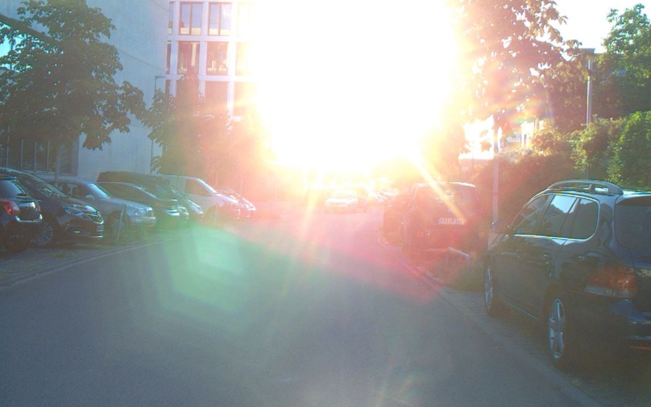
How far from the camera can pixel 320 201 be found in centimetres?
7207

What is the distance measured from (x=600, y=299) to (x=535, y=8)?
7242 mm

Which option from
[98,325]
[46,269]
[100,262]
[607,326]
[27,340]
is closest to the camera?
[607,326]

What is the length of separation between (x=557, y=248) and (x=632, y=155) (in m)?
9.60

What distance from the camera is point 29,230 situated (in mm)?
14418

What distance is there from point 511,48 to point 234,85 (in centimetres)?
6071

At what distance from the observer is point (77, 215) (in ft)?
55.4

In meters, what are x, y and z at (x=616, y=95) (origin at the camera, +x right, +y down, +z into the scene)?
(10.52, -3.75, 29.74)

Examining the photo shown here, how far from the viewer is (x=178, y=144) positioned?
31.4m

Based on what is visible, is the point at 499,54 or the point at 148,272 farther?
the point at 148,272

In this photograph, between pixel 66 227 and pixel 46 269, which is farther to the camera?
pixel 66 227

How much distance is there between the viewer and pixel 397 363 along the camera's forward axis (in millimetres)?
6911

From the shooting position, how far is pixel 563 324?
6745 mm

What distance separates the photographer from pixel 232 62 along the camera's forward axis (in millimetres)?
71889

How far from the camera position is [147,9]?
4430cm

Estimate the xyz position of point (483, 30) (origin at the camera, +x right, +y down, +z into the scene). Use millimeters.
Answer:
(2337, -2445, 11995)

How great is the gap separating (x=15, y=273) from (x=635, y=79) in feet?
76.9

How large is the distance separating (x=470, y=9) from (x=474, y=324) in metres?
5.04

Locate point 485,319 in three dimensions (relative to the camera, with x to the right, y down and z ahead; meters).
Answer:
(1.77, 1.22, 9.17)

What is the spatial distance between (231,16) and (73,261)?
59766 mm

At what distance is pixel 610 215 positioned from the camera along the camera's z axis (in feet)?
20.7

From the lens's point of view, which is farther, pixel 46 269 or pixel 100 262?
pixel 100 262

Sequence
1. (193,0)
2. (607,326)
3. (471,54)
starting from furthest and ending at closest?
(193,0), (471,54), (607,326)
